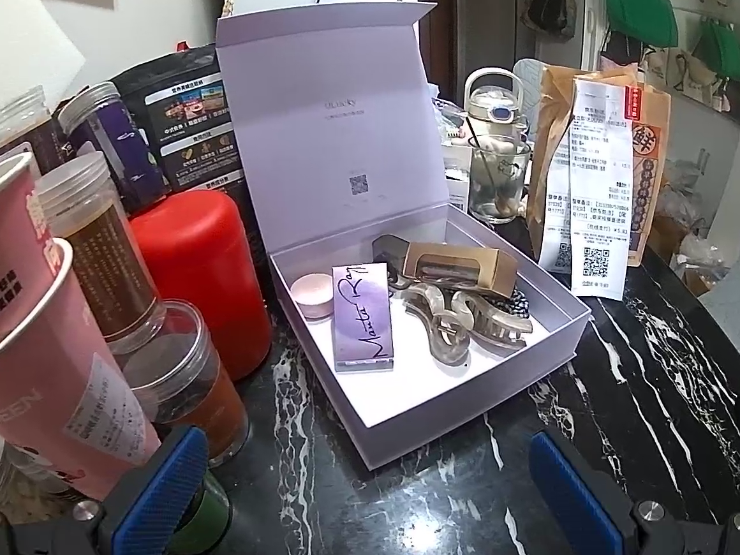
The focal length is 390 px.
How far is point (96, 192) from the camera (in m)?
0.166
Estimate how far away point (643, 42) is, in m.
1.182
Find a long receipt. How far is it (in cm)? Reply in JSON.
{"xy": [601, 127], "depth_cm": 33.6}
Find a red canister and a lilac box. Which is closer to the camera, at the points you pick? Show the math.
Red canister: at (194, 246), depth ≈ 24.7 cm
Lilac box: at (364, 344), depth ≈ 33.3 cm
Compare the depths: 24.7 < 33.3
Closer: red canister
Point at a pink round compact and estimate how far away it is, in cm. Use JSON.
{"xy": [310, 292], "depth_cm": 38.6}
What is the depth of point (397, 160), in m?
0.401
